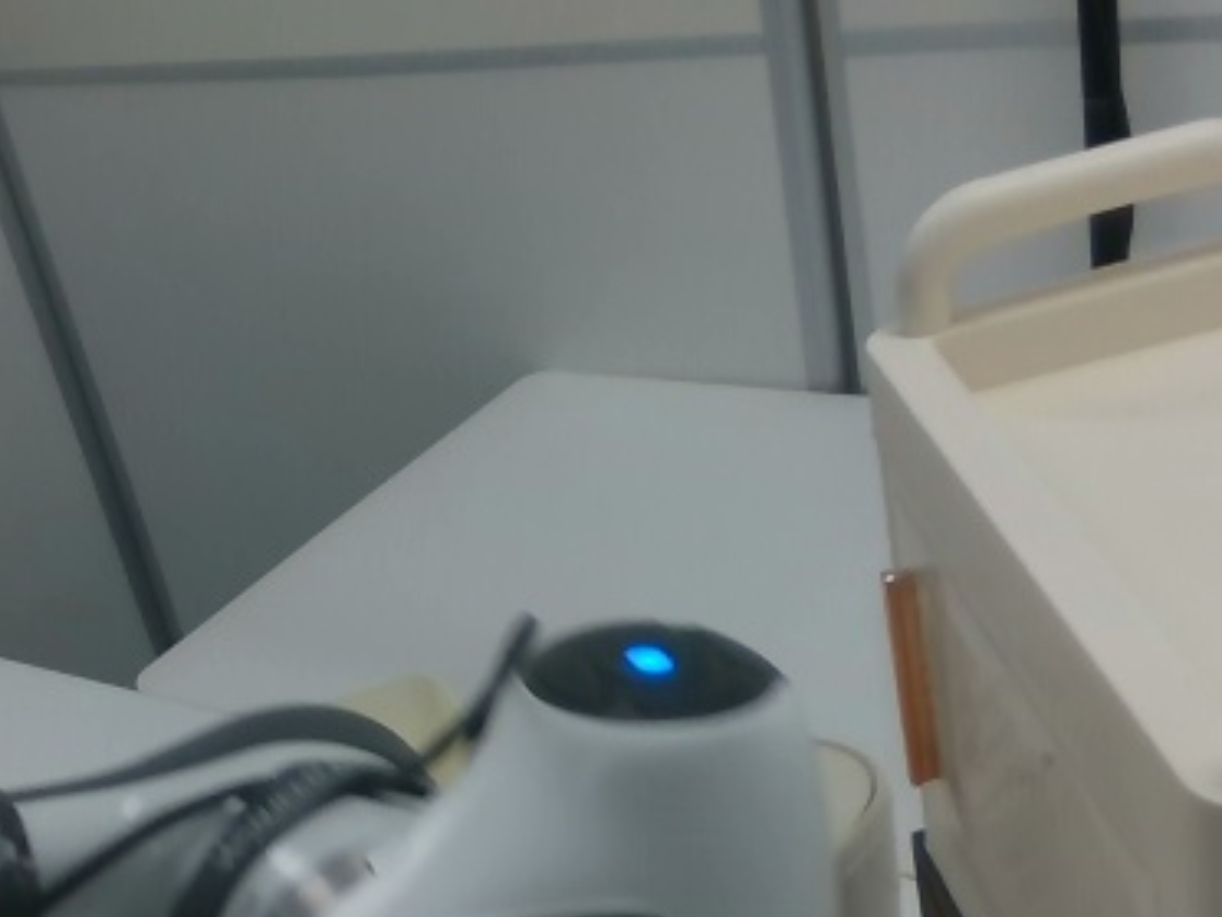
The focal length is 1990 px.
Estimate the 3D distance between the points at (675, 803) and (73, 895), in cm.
17.8
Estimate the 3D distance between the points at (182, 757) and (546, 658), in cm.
12.4
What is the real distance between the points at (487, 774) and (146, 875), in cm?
11.9
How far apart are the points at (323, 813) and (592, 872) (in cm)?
8.3
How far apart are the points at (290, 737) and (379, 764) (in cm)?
2.8
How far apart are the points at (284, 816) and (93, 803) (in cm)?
6.1
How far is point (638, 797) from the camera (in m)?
0.503
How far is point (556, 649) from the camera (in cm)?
53.4
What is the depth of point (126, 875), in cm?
57.5
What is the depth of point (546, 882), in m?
0.503
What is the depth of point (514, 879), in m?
0.502
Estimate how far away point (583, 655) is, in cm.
52.9
